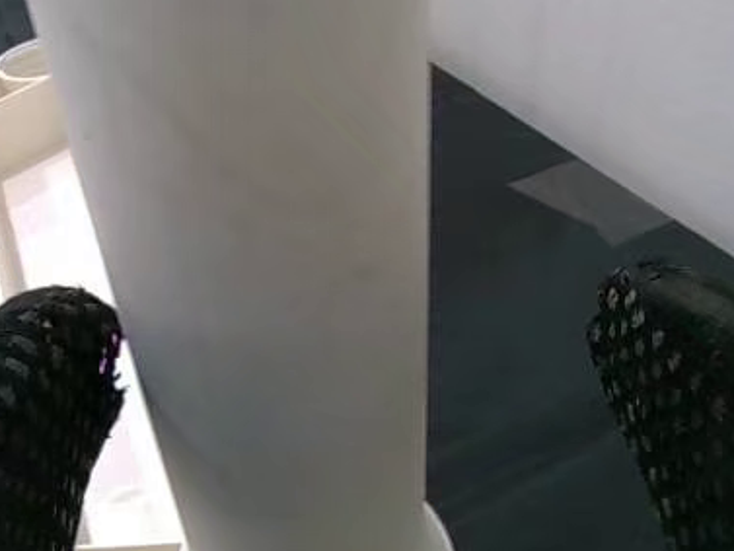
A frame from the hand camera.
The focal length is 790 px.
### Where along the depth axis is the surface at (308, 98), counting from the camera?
Its depth is about 6.8 centimeters.

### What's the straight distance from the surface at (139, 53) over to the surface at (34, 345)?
~3.1 centimeters

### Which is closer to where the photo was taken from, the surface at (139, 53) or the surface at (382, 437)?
The surface at (139, 53) is closer.

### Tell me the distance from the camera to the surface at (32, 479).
Maybe 6.6 centimeters.

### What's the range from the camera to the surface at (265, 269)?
Maybe 7.5 centimeters.

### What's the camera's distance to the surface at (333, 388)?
Depth: 8.4 centimeters.

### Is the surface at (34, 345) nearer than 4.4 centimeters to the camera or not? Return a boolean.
false

